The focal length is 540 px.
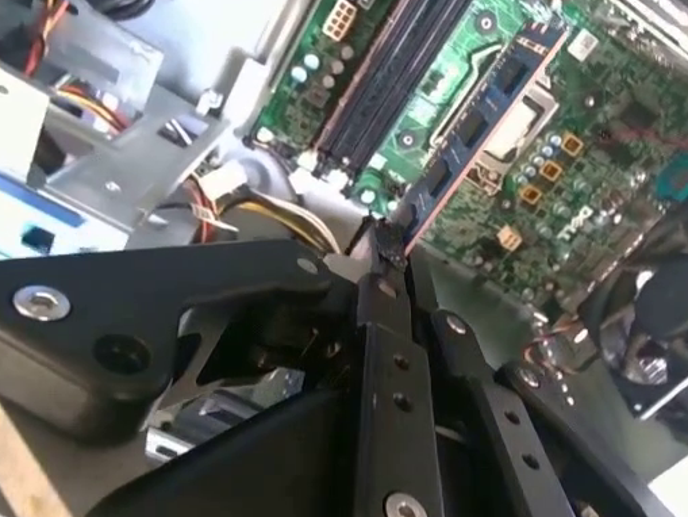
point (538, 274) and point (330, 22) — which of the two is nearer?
point (330, 22)

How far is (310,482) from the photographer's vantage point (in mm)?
69

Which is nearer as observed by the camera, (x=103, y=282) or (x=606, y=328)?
(x=103, y=282)

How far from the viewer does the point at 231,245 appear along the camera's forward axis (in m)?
0.105

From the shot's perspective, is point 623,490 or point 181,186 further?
point 181,186

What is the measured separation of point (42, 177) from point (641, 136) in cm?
30.9

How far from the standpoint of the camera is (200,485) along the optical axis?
2.44 inches

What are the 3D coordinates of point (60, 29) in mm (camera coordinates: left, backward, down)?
(135, -263, -109)

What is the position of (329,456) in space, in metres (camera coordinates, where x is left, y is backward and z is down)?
(0.002, -0.075, 0.028)

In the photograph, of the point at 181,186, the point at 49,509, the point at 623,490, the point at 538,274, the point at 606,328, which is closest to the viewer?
the point at 49,509

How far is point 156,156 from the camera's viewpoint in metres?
0.254

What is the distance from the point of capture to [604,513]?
8.7 centimetres

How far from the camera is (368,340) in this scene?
3.68 inches

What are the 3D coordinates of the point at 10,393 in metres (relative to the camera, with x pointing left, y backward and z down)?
(0.041, -0.067, 0.017)

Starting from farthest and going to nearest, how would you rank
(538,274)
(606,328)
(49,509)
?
(538,274) > (606,328) > (49,509)

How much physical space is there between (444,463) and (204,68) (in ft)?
0.982

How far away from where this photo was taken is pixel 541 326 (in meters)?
0.355

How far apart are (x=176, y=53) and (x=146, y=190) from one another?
13.4 centimetres

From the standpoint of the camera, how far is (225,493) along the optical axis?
6.3 cm

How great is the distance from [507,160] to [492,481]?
0.876ft

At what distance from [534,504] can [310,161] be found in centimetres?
26.2

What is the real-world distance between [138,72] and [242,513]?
258mm

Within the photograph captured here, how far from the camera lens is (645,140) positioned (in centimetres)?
31.1
